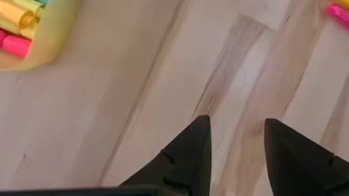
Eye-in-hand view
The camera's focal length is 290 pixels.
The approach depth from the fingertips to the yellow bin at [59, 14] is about 15 centimeters.
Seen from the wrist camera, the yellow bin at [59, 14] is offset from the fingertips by 14 centimeters to the left.
